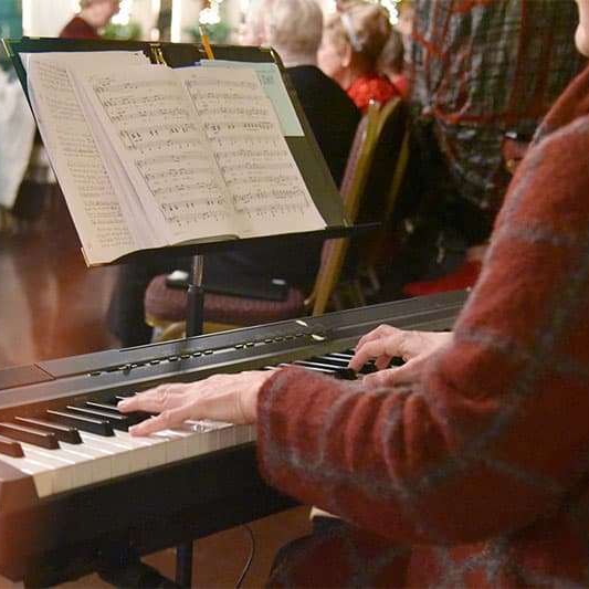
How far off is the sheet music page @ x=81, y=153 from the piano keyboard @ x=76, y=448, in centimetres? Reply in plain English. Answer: The distance of the piano keyboard @ x=76, y=448 from the sheet music page @ x=81, y=153 is about 46.6 cm.
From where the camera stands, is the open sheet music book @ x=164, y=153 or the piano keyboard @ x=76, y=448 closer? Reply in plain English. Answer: Out of the open sheet music book @ x=164, y=153 and the piano keyboard @ x=76, y=448, closest to the camera is the piano keyboard.
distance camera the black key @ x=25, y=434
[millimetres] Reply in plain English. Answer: The depth of the black key @ x=25, y=434 is 1705 mm.
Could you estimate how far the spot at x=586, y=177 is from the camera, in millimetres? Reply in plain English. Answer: The estimated depth of the spot at x=586, y=177 from the camera is 1424 mm.
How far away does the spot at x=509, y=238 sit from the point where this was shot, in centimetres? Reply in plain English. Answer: The distance between the lens and the spot at x=509, y=238 is 145.3 cm.
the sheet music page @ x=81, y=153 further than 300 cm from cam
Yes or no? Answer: no
